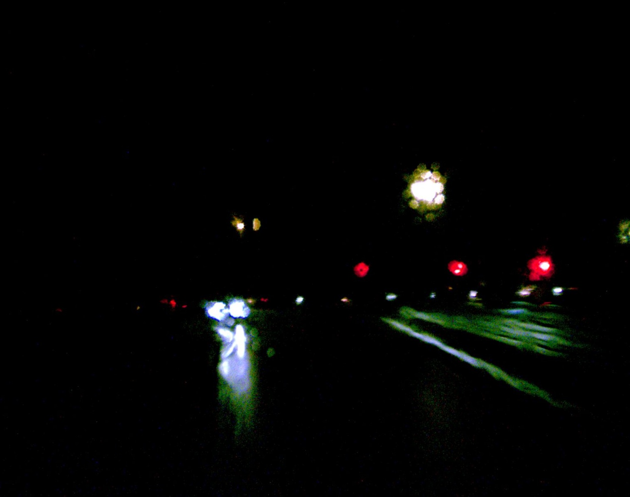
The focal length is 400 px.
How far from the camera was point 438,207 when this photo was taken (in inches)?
660

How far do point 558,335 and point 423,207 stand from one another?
49620 mm

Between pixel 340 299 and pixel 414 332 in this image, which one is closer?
pixel 414 332

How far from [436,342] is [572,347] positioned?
6.01m

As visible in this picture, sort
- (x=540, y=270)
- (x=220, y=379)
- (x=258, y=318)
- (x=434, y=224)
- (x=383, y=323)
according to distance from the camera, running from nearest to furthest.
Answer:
(x=220, y=379), (x=434, y=224), (x=383, y=323), (x=258, y=318), (x=540, y=270)

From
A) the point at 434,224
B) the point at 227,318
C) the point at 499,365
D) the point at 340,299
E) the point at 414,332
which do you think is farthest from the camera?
the point at 340,299

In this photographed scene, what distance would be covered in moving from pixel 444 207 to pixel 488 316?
9.90 metres

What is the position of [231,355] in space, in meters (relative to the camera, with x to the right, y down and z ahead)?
(-2.43, 3.08, 11.55)

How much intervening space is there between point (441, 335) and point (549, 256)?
31.3 m

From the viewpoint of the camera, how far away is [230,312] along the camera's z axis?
2461 cm

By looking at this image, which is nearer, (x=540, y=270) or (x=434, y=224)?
(x=434, y=224)

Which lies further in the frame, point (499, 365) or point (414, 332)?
point (414, 332)

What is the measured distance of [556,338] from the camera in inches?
202

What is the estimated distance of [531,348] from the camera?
5.91m

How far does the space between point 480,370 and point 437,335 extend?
4373 millimetres

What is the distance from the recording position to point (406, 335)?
13.2 metres

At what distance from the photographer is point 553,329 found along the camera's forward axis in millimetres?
5193

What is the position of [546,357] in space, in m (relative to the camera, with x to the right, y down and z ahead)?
(3.32, 1.54, 5.47)

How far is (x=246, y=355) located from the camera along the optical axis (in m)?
11.4

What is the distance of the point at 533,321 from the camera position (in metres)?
5.71

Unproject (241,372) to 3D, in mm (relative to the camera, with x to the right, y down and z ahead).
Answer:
(-1656, 2786, 8874)

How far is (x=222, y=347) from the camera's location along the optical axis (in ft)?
42.6

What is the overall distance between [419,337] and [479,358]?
4393mm
